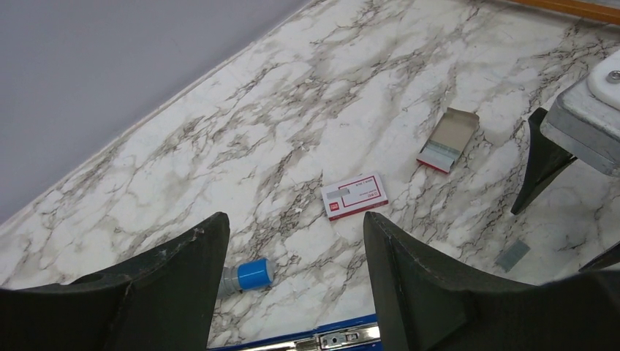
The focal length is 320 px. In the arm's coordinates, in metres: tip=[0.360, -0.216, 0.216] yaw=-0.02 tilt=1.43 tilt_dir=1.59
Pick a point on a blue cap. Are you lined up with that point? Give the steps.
Blue cap: pixel (254, 272)
Where the gripper would land, going straight down: (354, 299)
Gap right in the picture ≈ -0.096 m
Gap up in the picture ≈ 0.027 m
Picture right, in the arm's axes = (cos(yaw), sin(yaw)) = (cos(-0.02), sin(-0.02)) = (1.000, -0.020)
Picture up, in the arm's axes = (-sin(yaw), cos(yaw)) = (0.020, 1.000)
Move = gap right × picture right + gap up × picture up = -0.096 × (1.000, -0.020) + 0.027 × (0.020, 1.000) = (-0.095, 0.029) m
Target = tip + move = (0.360, -0.216) + (-0.095, 0.029) = (0.265, -0.187) m
Length of the move = √((-0.095)² + 0.029²) = 0.099 m
Lined up (within 0.02 m)? 0.099 ≥ 0.02, so no
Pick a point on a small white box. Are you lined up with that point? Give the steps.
Small white box: pixel (356, 194)
Where the gripper would land, going straight down: (354, 299)
Gap right in the picture ≈ 0.014 m
Gap up in the picture ≈ 0.108 m
Picture right, in the arm's axes = (cos(yaw), sin(yaw)) = (cos(-0.02), sin(-0.02)) = (1.000, -0.020)
Picture up, in the arm's axes = (-sin(yaw), cos(yaw)) = (0.020, 1.000)
Move = gap right × picture right + gap up × picture up = 0.014 × (1.000, -0.020) + 0.108 × (0.020, 1.000) = (0.016, 0.108) m
Target = tip + move = (0.360, -0.216) + (0.016, 0.108) = (0.376, -0.108) m
Length of the move = √(0.016² + 0.108²) = 0.109 m
Lined up (within 0.02 m)? 0.109 ≥ 0.02, so no
